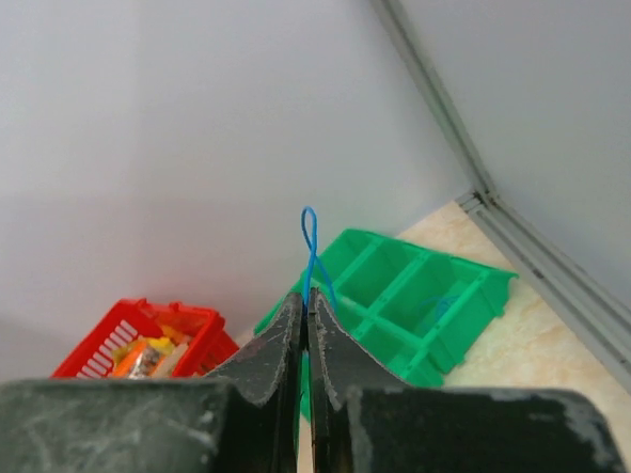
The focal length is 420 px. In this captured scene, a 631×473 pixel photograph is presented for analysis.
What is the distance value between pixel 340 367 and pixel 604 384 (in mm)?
498

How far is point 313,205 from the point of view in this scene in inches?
33.58

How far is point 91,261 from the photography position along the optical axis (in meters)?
0.870

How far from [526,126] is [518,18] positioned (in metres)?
0.152

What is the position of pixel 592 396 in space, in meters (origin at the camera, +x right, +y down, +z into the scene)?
(0.301, 0.174, 0.446)

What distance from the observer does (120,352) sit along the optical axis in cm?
87.3

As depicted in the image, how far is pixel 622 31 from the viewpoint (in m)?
0.290

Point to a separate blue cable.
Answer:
(309, 239)

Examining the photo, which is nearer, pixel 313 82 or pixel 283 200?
pixel 313 82

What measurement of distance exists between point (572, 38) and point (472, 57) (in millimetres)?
216

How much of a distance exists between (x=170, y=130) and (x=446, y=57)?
0.485 metres

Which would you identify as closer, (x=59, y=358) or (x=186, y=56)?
(x=186, y=56)

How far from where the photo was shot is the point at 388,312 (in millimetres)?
628

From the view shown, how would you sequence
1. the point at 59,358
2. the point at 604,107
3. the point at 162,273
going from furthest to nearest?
the point at 59,358 → the point at 162,273 → the point at 604,107

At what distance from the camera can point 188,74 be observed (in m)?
0.717

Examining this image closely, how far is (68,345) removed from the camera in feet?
3.190

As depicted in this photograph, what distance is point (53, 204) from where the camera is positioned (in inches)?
31.72

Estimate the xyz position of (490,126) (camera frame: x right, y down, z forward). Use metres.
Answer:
(0.266, -0.167, 0.633)
